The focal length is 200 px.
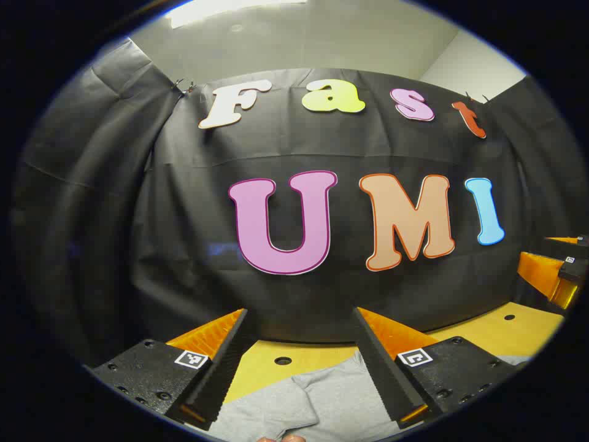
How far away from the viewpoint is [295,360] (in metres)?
0.451

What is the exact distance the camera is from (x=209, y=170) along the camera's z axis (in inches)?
23.57

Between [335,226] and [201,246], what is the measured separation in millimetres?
414

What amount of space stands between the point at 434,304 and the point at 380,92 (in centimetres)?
91.6

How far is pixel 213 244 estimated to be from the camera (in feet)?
1.864

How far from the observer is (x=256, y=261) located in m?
0.547

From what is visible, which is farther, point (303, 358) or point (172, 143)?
point (172, 143)

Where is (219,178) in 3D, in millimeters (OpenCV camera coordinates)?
(-243, -157, 594)

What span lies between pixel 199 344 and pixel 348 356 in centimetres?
57.7

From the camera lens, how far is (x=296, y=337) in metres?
0.538

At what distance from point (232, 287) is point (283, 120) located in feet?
2.133

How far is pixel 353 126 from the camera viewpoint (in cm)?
58.0

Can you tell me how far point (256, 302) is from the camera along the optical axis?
544 mm

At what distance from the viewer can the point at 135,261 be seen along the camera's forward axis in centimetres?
50.9

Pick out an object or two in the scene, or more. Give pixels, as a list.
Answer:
- light grey garment (313, 402)
- yellow table (497, 331)

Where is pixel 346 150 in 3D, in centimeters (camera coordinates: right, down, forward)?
(16.3, -25.3, 56.5)
